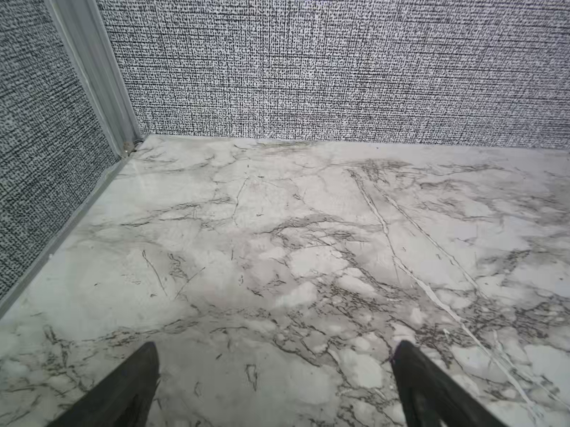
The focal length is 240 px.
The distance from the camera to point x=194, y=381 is 16 centimetres.
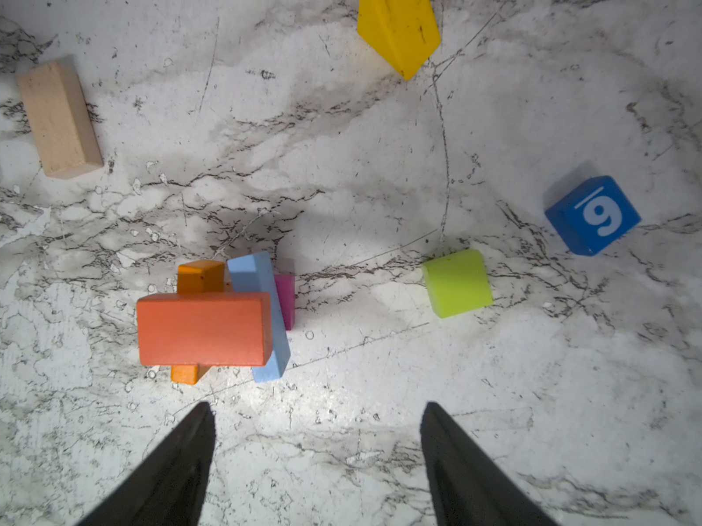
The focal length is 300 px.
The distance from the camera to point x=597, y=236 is 17 centimetres.
